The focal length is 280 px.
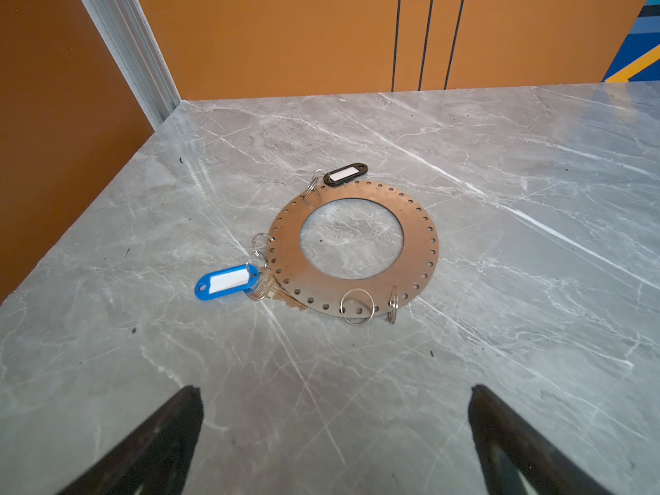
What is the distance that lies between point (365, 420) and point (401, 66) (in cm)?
39.3

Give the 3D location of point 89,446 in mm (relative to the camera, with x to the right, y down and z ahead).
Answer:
(-132, 102, 157)

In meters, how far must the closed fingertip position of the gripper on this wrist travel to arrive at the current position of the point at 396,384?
0.080

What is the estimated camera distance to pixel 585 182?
249 mm

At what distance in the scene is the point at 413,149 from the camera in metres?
0.304

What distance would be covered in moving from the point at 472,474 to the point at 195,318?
185 mm

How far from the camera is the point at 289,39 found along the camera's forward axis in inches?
14.15

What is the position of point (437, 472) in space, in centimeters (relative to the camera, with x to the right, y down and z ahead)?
(5.2, 10.2, 13.6)

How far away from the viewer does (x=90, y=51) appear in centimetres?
32.0

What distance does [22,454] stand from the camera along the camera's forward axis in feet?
0.517

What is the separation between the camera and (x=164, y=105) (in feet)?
1.345

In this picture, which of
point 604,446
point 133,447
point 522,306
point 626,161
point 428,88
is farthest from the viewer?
point 428,88

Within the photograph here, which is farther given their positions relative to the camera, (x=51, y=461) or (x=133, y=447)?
(x=51, y=461)

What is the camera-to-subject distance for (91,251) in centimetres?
24.9

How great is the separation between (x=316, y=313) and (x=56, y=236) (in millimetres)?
287

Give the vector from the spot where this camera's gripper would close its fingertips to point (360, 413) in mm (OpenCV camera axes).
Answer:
(16, 36, 59)

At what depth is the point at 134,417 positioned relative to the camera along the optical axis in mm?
164

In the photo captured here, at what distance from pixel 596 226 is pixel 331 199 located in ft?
0.715

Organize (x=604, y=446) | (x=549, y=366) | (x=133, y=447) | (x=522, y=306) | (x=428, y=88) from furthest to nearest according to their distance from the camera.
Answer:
(x=428, y=88) → (x=522, y=306) → (x=549, y=366) → (x=604, y=446) → (x=133, y=447)

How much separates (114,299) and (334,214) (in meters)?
0.184

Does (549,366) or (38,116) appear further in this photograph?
(38,116)

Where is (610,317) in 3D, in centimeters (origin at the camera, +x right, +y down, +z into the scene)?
(17.8, 4.2, 17.3)

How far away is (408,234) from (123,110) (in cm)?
39.3

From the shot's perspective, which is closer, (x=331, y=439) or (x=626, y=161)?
(x=331, y=439)

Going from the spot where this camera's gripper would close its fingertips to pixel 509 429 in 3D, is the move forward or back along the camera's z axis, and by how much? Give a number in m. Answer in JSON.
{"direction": "back", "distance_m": 0.021}

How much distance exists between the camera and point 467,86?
381 mm

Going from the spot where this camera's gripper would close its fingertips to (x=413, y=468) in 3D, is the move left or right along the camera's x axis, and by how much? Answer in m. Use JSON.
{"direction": "right", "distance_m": 0.041}
